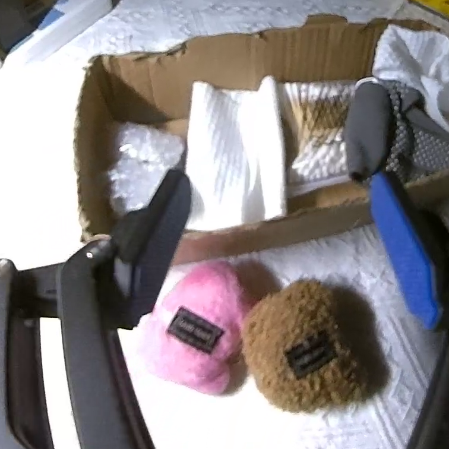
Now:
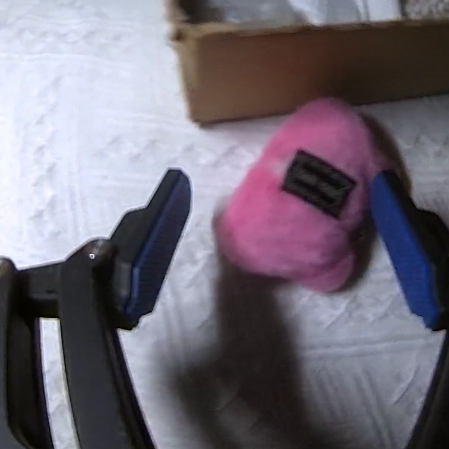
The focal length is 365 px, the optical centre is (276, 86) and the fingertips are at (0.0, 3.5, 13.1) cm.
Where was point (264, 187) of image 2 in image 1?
[157, 329]
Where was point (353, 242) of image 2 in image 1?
[229, 365]
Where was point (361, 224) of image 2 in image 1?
[233, 354]
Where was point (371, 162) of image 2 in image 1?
[238, 316]
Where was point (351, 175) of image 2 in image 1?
[220, 326]
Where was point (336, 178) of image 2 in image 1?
[208, 327]
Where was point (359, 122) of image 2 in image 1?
[233, 284]
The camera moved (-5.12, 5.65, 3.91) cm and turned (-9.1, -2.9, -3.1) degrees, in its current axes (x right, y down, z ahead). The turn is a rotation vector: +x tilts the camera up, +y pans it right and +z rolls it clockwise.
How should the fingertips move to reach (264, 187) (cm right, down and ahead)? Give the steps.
Same point in image 1: (157, 329)
Lens distortion: too large to triangulate
Depth by eye: about 11.9 cm
Right of the camera = (x - centre x) * depth / focal length = (264 - 276) * 11.9 / 365 = -0.4 cm
Down from the camera = (y - centre y) * depth / focal length = (187 - 86) * 11.9 / 365 = 3.3 cm
Offset = (right, down, depth) - fingertips = (-0.4, 3.3, 11.9) - (0.0, 3.5, 13.1) = (-0.4, -0.2, -1.2) cm
Would closing now pinch that exact spot? yes
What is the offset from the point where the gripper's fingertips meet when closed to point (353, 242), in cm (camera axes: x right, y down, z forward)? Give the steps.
Same point in image 1: (229, 365)
Lens distortion: too large to triangulate
Depth by eye: about 12.4 cm
Right of the camera: about 2.8 cm
Down from the camera: about 5.8 cm
Offset = (right, down, depth) - fingertips = (2.8, 5.8, 12.4) - (0.0, 3.5, 13.1) = (2.8, 2.3, -0.7) cm
Would closing now pinch that exact spot? no
